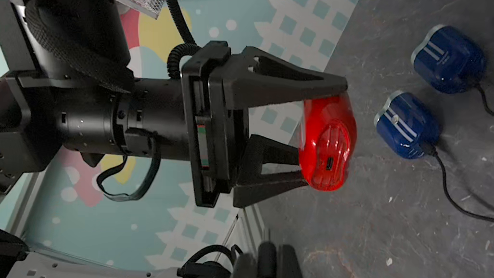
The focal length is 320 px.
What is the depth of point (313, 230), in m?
0.467
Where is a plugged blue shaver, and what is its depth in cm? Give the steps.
Location: (447, 59)
Edges: (423, 40), (475, 82)
Size in the image = √((475 − 423)² + (82 − 40)²) = 67 px
Actual size ≈ 6.7 cm
Distance = focal length × actual size ÷ size in the image = 320 × 6.7 ÷ 67 = 32.0 cm
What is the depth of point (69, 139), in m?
0.235
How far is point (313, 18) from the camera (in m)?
0.693
